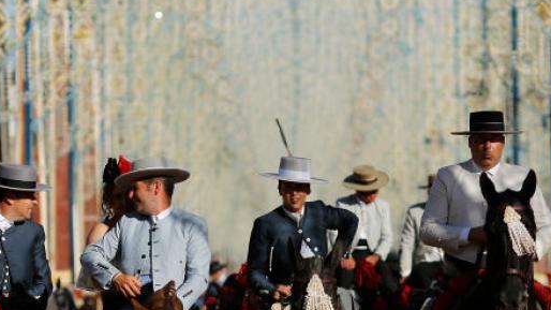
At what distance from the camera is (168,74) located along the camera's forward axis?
6654cm

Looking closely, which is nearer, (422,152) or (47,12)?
(47,12)

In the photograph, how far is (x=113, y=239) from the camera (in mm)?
14980

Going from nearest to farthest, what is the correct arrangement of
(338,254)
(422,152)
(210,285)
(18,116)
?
1. (338,254)
2. (210,285)
3. (18,116)
4. (422,152)

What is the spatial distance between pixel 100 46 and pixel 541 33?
14.3m

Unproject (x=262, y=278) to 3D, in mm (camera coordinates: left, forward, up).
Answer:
(83, 15558, -767)

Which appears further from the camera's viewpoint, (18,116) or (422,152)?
(422,152)

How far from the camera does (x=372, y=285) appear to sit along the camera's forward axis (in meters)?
16.8

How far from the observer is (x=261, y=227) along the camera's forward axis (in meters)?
15.8

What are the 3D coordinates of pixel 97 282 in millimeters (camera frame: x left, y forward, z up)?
(1048, 14697, -749)

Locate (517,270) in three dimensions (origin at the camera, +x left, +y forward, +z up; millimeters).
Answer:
(-1369, 14157, -656)

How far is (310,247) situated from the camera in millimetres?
15588

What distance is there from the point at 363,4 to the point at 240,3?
13.2 ft

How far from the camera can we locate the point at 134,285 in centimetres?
1421

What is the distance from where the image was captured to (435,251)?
19751 millimetres

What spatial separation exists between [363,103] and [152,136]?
13219 millimetres

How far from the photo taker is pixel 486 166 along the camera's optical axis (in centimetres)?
1570

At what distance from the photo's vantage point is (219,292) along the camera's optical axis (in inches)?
682

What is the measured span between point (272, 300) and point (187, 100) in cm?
5827

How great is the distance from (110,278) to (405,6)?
1944 inches

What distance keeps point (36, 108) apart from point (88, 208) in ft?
76.5

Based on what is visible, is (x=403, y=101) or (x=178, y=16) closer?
(x=178, y=16)

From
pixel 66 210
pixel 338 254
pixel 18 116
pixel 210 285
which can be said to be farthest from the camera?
pixel 66 210
